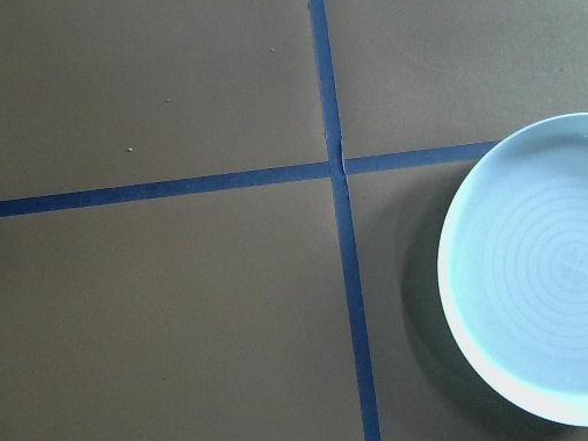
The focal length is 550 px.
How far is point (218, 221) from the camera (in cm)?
35.0
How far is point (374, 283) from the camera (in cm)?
34.9
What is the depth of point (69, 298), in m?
0.348
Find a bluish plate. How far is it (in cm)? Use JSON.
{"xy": [536, 283], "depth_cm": 34.4}
